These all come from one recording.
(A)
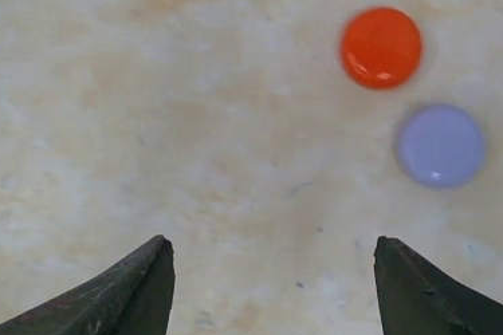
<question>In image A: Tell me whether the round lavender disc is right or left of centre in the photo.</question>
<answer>Right</answer>
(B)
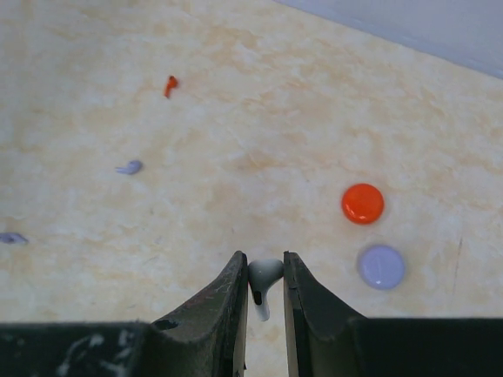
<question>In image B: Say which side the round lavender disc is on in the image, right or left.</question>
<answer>Right</answer>
